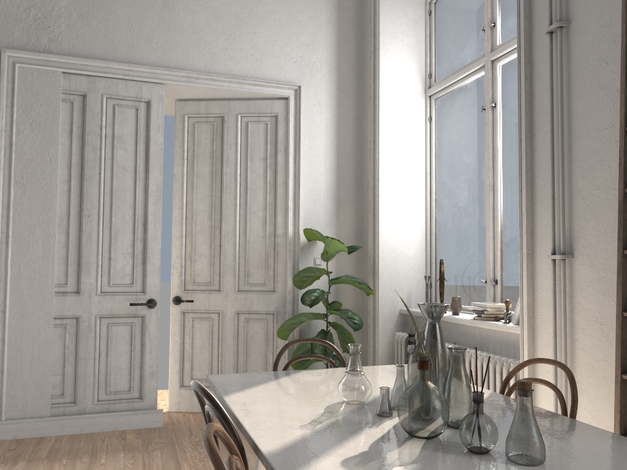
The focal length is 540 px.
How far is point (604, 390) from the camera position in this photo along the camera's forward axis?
8.03 ft

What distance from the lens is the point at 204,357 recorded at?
4.84 m

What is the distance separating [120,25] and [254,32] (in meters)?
1.12

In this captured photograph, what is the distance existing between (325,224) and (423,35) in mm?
1931

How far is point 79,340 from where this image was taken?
4.24 meters

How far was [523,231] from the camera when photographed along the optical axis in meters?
2.97

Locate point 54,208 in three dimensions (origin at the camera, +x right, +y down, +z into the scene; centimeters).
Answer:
(-201, -24, 421)

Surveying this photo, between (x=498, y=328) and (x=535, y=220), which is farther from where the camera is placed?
(x=498, y=328)

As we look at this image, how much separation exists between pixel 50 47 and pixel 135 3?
2.52 feet

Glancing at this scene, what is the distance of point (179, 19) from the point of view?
4.59 metres

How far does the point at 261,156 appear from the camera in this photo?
4898 mm

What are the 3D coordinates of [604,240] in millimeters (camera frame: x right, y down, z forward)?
(1321, 2, 2470)

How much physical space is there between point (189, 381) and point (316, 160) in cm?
229

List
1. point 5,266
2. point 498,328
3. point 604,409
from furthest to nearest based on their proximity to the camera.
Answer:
point 5,266, point 498,328, point 604,409

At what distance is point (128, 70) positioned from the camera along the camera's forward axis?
4.43 metres

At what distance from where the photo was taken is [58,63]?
4265 millimetres

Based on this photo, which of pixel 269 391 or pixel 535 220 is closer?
pixel 269 391

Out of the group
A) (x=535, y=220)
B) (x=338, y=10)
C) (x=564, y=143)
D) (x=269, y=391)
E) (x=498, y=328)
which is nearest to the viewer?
(x=269, y=391)

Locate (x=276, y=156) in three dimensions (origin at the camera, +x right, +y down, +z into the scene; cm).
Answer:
(-33, -74, 488)

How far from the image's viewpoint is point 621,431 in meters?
2.24

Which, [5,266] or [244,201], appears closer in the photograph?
[5,266]

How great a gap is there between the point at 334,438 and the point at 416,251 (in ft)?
10.9

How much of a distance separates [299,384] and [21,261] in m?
2.81
